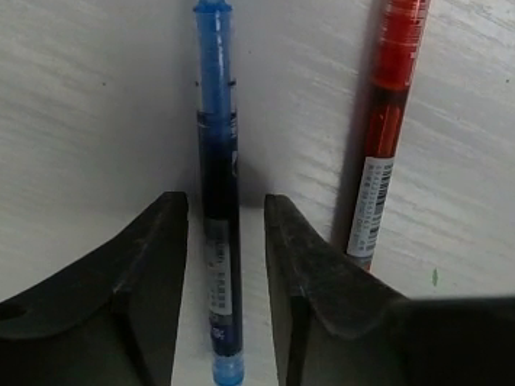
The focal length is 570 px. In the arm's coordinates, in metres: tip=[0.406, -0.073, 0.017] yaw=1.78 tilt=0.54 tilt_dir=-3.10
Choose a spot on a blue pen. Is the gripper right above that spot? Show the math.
Blue pen: at (218, 132)
Where the gripper would land: (224, 203)
Offset right in the picture ≈ -0.001 m
Offset up in the picture ≈ 0.021 m
Picture right, in the arm's axes = (cos(yaw), sin(yaw)) = (cos(1.78), sin(1.78)) = (-0.208, 0.978)
Picture up, in the arm's axes = (-sin(yaw), cos(yaw)) = (-0.978, -0.208)
Move = offset right * picture right + offset up * picture up = -0.001 * (-0.208, 0.978) + 0.021 * (-0.978, -0.208) = (-0.020, -0.005) m
Target = tip + move = (0.406, -0.073) + (-0.020, -0.005) = (0.386, -0.078) m
Distance to move = sqrt((-0.020)^2 + (-0.005)^2) = 0.021 m
Lined up (within 0.02 m)? 0.021 >= 0.02, so no
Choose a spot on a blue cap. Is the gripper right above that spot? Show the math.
Blue cap: at (228, 366)
Where the gripper would land: (224, 203)
Offset right in the picture ≈ 0.001 m
Offset up in the picture ≈ -0.054 m
Picture right, in the arm's axes = (cos(yaw), sin(yaw)) = (cos(1.78), sin(1.78)) = (-0.208, 0.978)
Picture up, in the arm's axes = (-sin(yaw), cos(yaw)) = (-0.978, -0.208)
Move = offset right * picture right + offset up * picture up = 0.001 * (-0.208, 0.978) + (-0.054) * (-0.978, -0.208) = (0.053, 0.012) m
Target = tip + move = (0.406, -0.073) + (0.053, 0.012) = (0.459, -0.061) m
Distance to move = sqrt(0.053^2 + 0.012^2) = 0.054 m
Lined up (within 0.02 m)? 0.054 >= 0.02, so no
